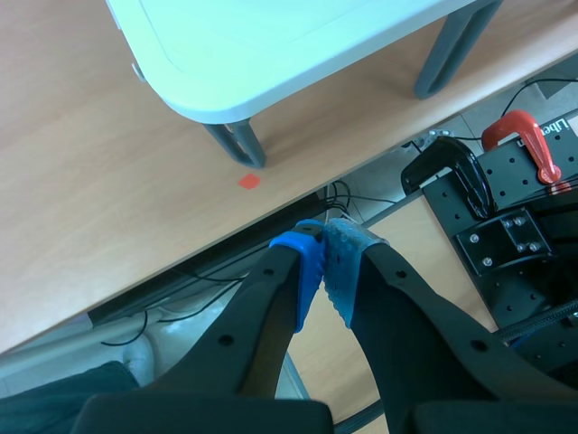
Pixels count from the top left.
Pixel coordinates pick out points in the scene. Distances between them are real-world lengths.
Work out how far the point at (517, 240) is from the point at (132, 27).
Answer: It's about 16.5 in.
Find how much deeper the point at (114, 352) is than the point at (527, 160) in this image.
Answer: Estimated 28.1 in.
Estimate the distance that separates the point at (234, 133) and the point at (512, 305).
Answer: They're about 14.3 in apart.
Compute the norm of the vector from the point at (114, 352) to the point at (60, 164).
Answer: Straight line: 33.2 in.
